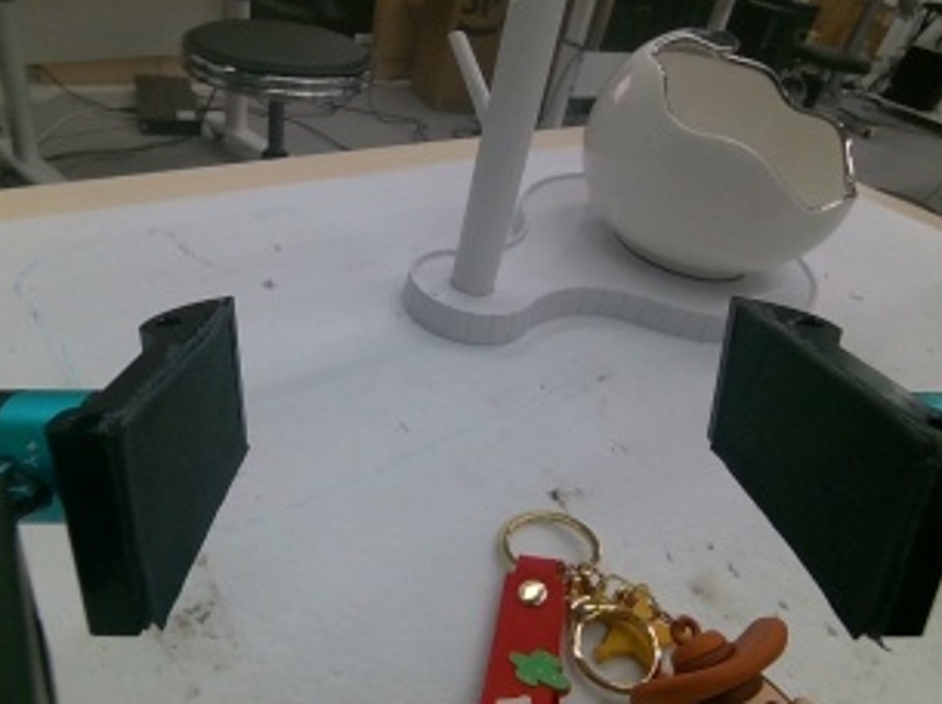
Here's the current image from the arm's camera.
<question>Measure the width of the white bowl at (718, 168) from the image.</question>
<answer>12 cm</answer>
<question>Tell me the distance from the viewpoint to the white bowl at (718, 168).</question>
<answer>29 cm</answer>
